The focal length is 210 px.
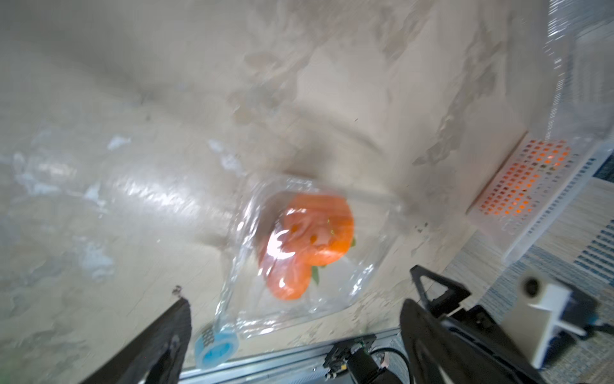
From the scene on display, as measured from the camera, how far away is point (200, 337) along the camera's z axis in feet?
0.837

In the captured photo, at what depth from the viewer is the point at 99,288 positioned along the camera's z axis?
0.561ft

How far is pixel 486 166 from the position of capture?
0.454 meters

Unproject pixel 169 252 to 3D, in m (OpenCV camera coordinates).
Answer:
(-0.111, 0.054, 0.186)

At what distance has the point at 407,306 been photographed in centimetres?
9.7

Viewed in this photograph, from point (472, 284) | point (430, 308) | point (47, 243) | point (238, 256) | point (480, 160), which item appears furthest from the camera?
point (472, 284)

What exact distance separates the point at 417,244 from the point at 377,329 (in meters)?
0.297

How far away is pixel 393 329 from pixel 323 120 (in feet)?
2.487

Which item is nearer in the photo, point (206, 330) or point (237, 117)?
point (237, 117)

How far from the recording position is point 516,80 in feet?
1.119

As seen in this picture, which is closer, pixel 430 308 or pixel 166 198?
pixel 166 198

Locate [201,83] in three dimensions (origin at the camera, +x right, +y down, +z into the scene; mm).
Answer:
(-61, -62, 138)

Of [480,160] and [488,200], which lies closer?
[480,160]

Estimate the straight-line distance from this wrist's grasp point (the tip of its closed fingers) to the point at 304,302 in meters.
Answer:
0.272

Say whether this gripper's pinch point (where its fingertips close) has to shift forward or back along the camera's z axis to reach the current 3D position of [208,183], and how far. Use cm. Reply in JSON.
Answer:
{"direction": "forward", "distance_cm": 7.7}

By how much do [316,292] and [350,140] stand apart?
235mm

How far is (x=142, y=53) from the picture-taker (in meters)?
0.118

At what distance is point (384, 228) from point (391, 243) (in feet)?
0.192

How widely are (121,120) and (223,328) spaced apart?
0.797 ft

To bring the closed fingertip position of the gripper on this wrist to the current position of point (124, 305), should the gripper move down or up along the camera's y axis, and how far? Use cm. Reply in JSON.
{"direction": "down", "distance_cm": 4.8}

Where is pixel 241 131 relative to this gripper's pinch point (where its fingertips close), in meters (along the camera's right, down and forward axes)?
(-0.043, -0.090, 0.071)

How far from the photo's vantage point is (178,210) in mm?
172

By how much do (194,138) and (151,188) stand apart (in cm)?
4.6

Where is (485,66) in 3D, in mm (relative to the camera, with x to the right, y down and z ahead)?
(245, -146, 278)

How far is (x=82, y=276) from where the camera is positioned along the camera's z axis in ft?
0.526

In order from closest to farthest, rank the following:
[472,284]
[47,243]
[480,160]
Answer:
[47,243], [480,160], [472,284]

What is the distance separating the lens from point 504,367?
0.724 feet
